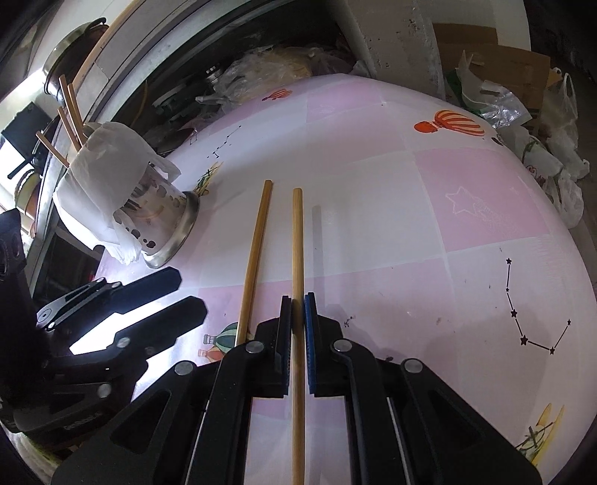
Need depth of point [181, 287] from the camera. The camera is 21.2cm from point [181, 287].
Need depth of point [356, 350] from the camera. The camera is 7.6cm from point [356, 350].
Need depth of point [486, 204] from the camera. The camera is 11.6cm from point [486, 204].
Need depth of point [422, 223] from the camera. The camera is 13.4cm from point [422, 223].
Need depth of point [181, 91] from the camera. The camera is 61.1cm from point [181, 91].
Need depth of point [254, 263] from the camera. The camera is 17.9cm from point [254, 263].
